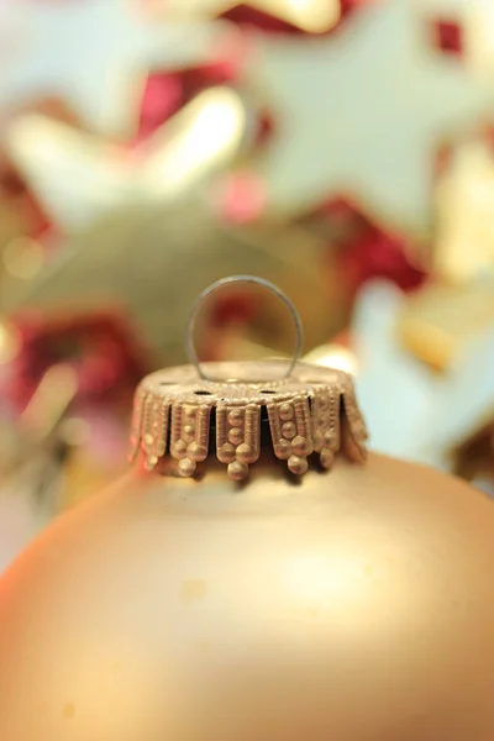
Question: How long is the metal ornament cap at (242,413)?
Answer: 0.7 inches

